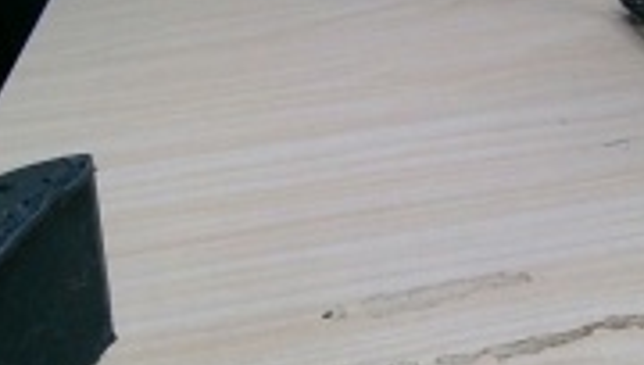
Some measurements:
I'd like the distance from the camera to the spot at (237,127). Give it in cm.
30.5 cm.

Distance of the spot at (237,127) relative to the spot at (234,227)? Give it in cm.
Close to 6.3 cm.

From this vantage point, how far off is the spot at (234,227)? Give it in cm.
I'd say 25.3 cm.

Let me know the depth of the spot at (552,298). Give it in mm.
The depth is 206 mm.

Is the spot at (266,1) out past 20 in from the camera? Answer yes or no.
no

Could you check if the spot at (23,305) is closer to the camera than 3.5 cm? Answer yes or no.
no

